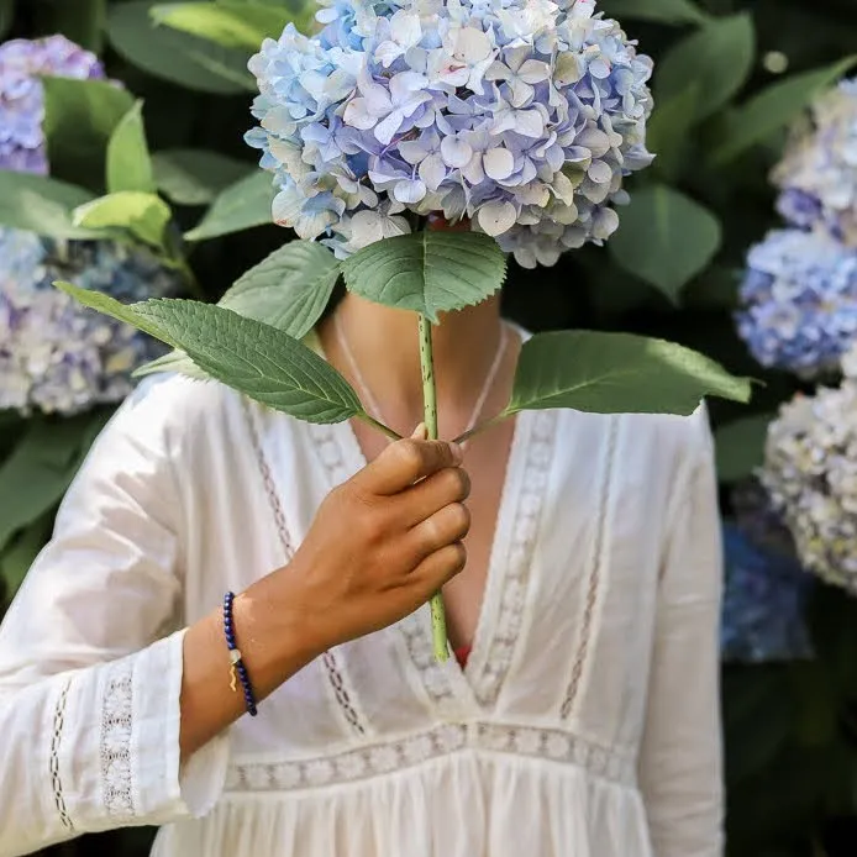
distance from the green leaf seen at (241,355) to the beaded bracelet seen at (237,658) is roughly 19.4 cm
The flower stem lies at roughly 99.5 cm from the camera.
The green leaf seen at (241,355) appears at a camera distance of 92.2 cm.
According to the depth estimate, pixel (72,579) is 109.8 cm from the camera.
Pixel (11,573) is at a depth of 132.0 cm.
